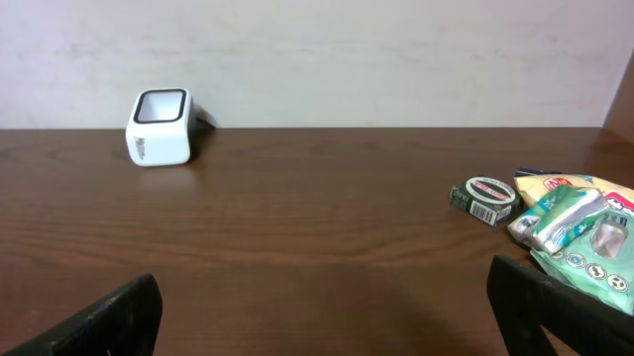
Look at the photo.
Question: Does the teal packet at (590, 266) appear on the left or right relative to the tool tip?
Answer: right

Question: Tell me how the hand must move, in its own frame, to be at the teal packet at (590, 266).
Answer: right by 23.8 cm, then down by 11.3 cm, then forward by 14.7 cm

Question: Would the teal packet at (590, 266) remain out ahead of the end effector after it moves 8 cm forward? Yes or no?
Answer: yes

